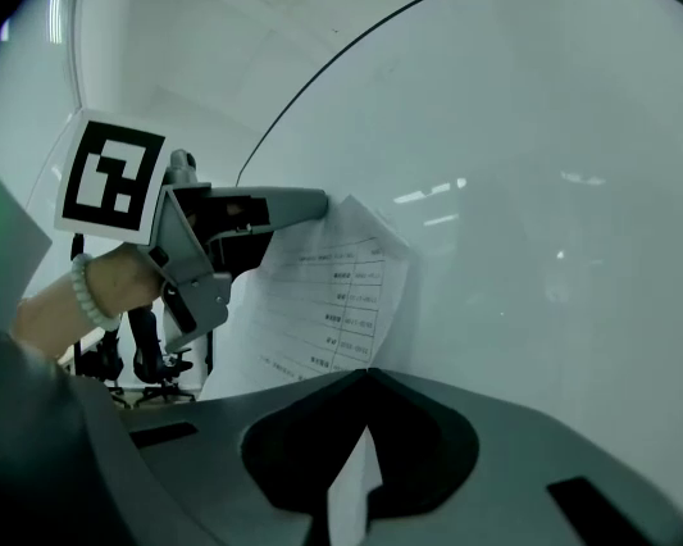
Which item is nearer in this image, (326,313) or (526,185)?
(526,185)

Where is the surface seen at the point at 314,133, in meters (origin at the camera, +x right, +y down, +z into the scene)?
(-0.045, -0.206, 0.254)

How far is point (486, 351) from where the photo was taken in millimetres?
69

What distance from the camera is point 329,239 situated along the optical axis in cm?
17.1

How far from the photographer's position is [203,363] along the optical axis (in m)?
1.853

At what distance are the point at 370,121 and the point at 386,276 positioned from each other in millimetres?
159

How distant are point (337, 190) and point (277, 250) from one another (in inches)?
4.67

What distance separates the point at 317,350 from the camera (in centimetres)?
15.2

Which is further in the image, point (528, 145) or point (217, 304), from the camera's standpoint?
point (217, 304)

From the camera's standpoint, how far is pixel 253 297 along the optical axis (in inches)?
11.31

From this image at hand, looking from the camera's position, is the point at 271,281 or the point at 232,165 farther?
the point at 232,165

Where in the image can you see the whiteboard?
[570, 205]

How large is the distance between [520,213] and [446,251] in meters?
0.042

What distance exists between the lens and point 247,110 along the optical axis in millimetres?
2161

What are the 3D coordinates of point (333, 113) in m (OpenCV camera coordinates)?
(-0.017, -0.222, 0.227)

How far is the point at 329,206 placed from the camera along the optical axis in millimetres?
181

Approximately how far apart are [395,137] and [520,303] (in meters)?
0.148

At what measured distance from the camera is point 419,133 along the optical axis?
0.387 ft
